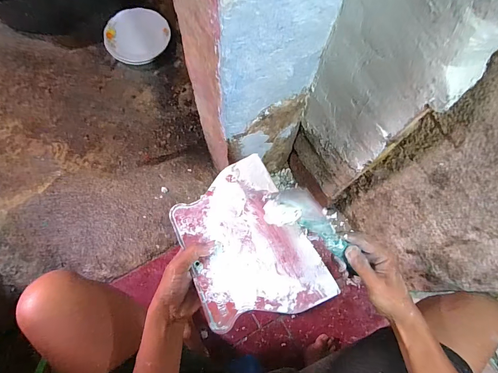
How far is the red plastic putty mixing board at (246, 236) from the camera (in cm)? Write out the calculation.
Edges: (220, 172), (304, 312)
True size: about 19.7 cm
Size in the image = sqrt((304 - 220)^2 + (312 - 172)^2) = 163 px
Focal length: about 300 px
Distance = focal length * true size / size in the image = 300 * 19.7 / 163 = 36.3 cm
